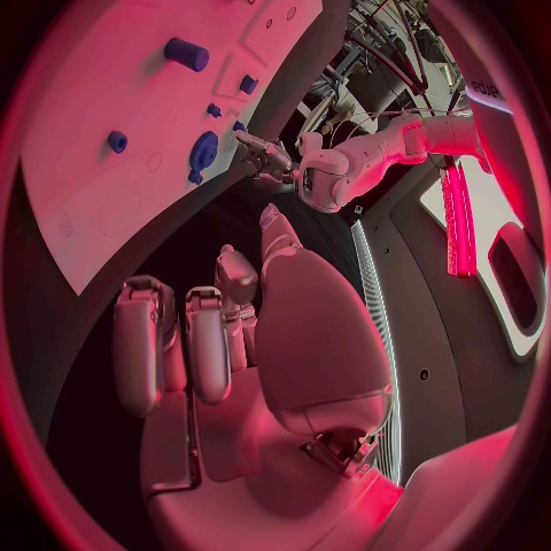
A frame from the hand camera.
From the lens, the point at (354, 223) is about 2551mm away.
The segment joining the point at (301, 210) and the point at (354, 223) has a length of 1578mm.
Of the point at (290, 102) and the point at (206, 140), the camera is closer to the point at (206, 140).
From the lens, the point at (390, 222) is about 1804mm away.
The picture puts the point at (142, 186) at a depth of 144mm.
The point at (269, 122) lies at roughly 396mm from the camera.
